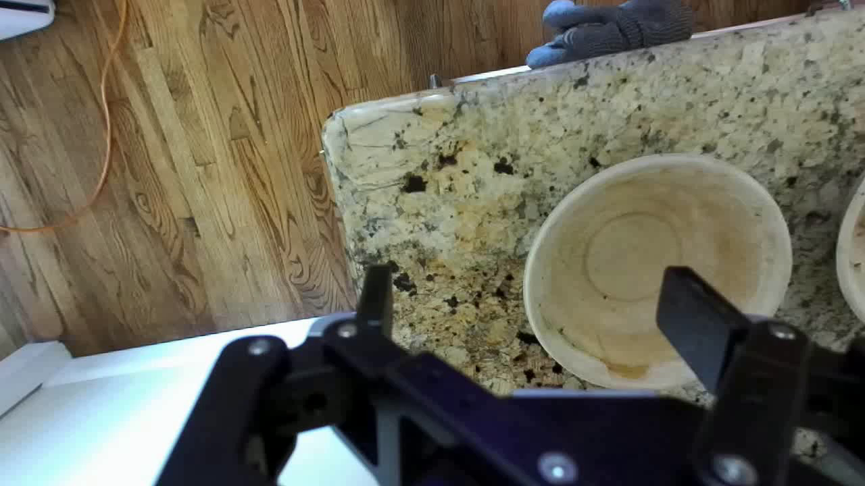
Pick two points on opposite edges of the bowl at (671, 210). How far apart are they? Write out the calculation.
True span: about 20.4 cm
Opposite edges: (550, 354), (757, 182)
Span in pixels = sqrt((757 - 550)^2 + (354 - 182)^2) = 269 px
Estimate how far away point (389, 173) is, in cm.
43.3
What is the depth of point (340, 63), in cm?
128.1
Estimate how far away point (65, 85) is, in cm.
131.1
